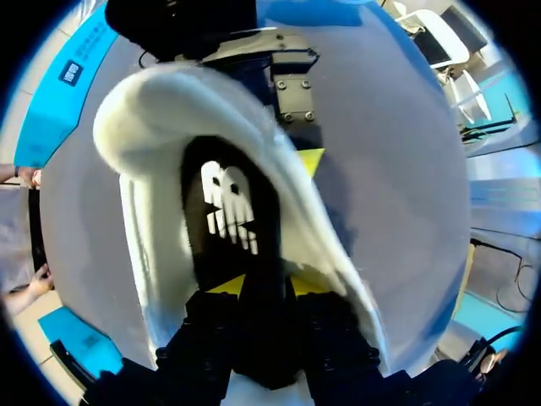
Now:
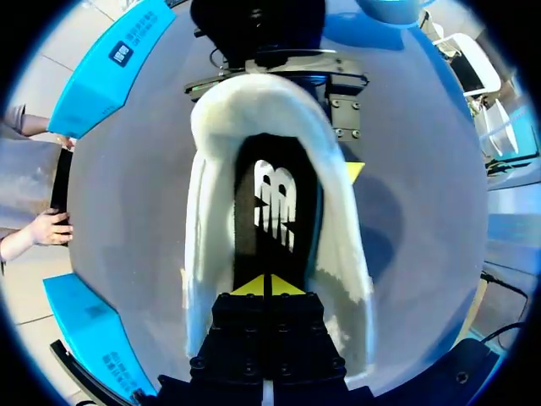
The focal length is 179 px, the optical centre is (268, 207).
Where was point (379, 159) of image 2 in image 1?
[342, 141]
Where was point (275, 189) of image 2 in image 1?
[226, 190]
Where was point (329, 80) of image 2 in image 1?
[271, 60]
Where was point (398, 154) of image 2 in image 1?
[364, 132]
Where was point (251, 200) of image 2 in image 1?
[202, 206]
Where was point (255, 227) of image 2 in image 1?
[211, 235]
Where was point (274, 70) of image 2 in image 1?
[205, 60]
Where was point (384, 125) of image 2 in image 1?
[345, 104]
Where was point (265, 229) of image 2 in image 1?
[222, 235]
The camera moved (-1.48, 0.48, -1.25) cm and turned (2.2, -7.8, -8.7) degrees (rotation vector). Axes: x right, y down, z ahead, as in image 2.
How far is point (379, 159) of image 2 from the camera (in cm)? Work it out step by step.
Same point in image 1: (342, 141)
Lens distortion: too large to triangulate
Depth by eye: about 14.9 cm
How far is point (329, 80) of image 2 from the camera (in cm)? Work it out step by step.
Same point in image 1: (271, 60)
Lens distortion: too large to triangulate
Depth by eye: about 8.8 cm
